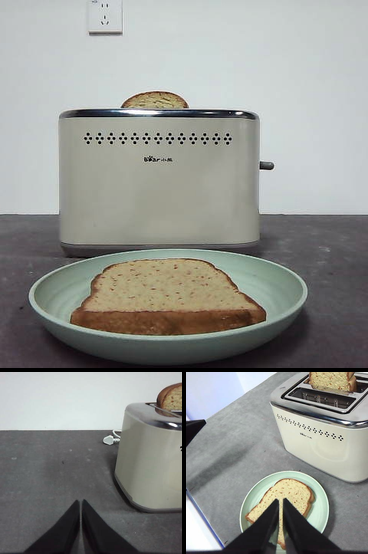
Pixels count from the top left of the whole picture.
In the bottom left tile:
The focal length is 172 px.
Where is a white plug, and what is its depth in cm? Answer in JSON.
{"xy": [108, 440], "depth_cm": 63.0}
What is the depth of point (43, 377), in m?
0.647
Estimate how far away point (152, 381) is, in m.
0.708
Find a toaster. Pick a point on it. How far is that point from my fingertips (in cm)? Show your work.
Where the fingertips would meet: at (82, 504), depth ≈ 12.3 cm
Toaster: at (161, 459), depth ≈ 26.7 cm
Ahead = object depth - fingertip depth = 26.7 - 12.3 = 14.4 cm
Right of the fingertips ≈ 12.4 cm
Down from the fingertips ≈ -3.5 cm
Distance = √(ahead² + right² + down²) = √(14.4² + 12.4² + (-3.5)²) = 19.3 cm
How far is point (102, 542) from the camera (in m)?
0.072
